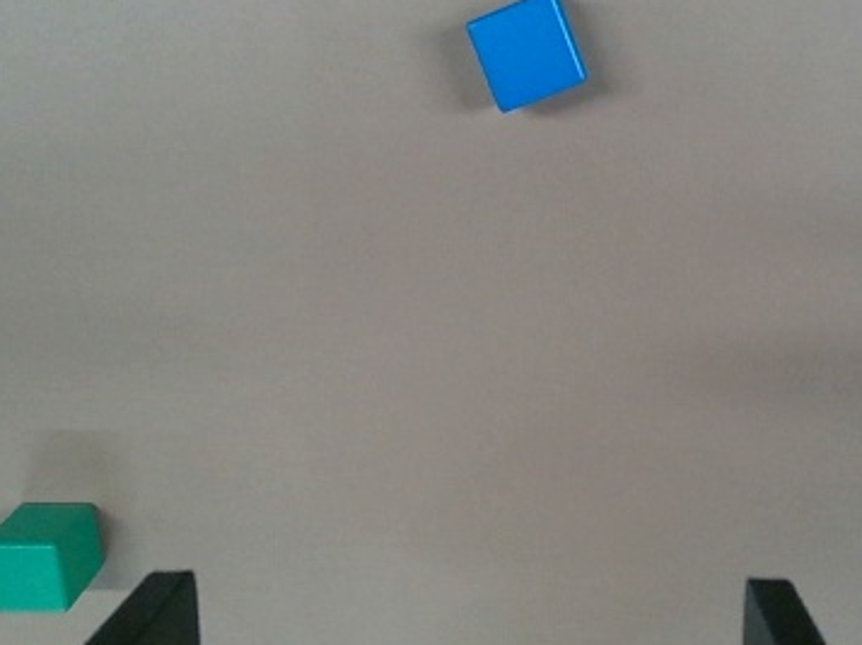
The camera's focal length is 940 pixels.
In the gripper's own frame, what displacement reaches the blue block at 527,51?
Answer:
Right 0.6 centimeters, up 13.0 centimeters, forward 33.4 centimeters
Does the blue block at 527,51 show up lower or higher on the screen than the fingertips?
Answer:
Higher
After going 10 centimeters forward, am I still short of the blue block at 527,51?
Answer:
Yes
